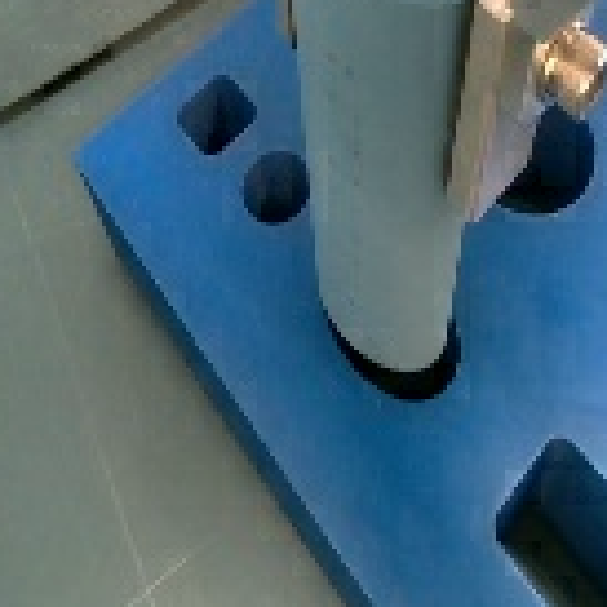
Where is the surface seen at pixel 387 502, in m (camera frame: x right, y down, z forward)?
(0.022, 0.038, 0.181)

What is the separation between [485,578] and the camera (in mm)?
171

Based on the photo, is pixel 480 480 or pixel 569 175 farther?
pixel 569 175

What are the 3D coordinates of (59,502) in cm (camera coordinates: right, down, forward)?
(-8.2, 5.0, 24.5)

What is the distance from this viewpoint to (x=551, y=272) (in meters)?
0.202

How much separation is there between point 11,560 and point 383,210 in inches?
6.61

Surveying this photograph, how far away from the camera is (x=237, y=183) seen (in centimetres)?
22.7

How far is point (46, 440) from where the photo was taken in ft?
0.835

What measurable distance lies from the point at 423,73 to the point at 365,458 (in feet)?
0.309

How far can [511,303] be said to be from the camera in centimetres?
19.9

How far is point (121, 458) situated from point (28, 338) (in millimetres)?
56

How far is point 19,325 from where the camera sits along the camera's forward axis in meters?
0.274

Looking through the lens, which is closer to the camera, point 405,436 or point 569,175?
point 405,436

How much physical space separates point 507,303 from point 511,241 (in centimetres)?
1.7

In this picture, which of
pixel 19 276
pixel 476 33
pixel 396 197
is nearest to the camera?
pixel 476 33

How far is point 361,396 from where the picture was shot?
0.193 meters

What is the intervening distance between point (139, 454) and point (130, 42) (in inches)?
6.14

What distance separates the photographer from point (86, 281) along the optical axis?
279 mm

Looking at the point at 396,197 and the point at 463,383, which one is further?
the point at 463,383

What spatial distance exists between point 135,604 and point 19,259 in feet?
0.391

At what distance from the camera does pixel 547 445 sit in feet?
0.598

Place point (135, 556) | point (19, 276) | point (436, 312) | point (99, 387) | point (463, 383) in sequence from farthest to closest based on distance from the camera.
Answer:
point (19, 276) → point (99, 387) → point (135, 556) → point (463, 383) → point (436, 312)

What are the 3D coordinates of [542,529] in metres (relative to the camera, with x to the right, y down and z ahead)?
(0.077, 0.054, 0.221)
